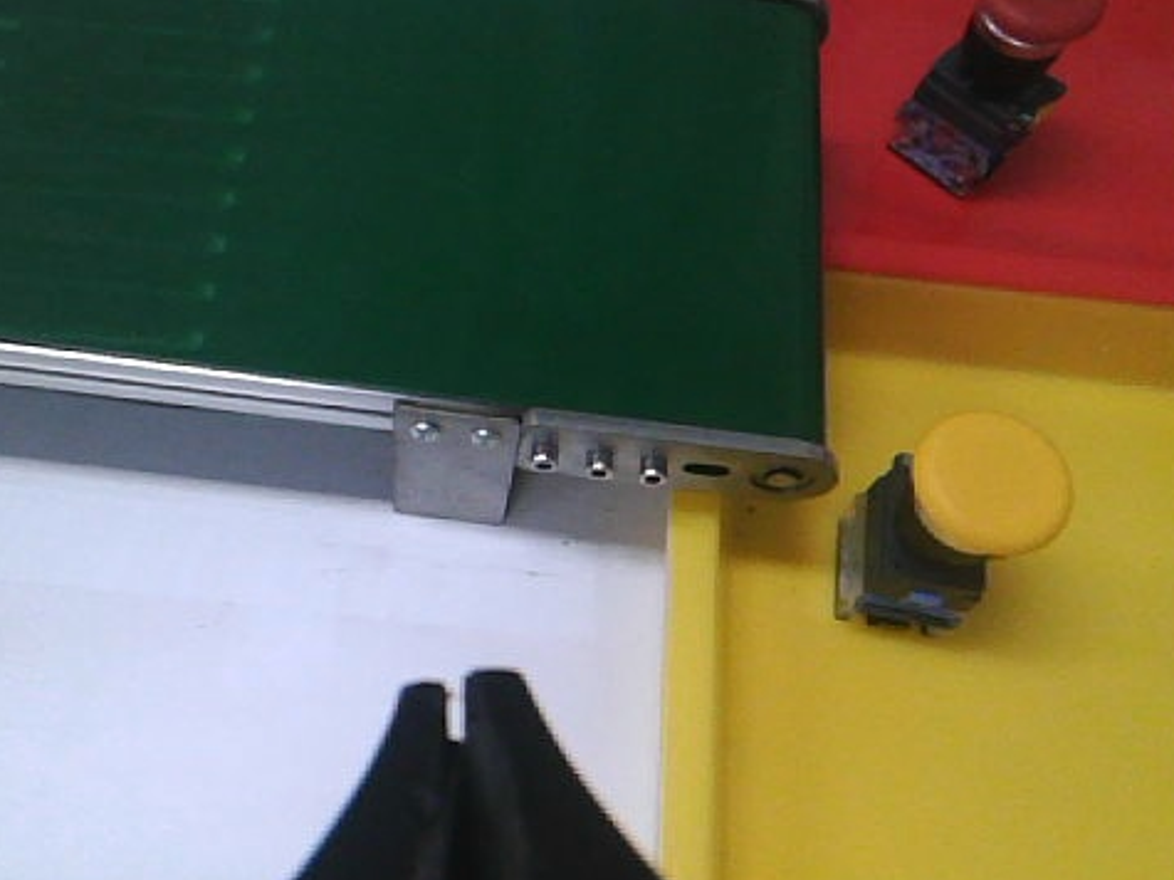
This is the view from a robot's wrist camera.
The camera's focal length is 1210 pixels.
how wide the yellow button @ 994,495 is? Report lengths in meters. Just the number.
0.037
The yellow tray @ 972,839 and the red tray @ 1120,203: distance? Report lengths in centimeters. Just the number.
23.2
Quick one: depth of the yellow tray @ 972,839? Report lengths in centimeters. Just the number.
33.1
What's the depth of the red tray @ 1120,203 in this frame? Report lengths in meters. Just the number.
0.428
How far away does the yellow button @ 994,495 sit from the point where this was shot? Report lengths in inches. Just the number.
11.6
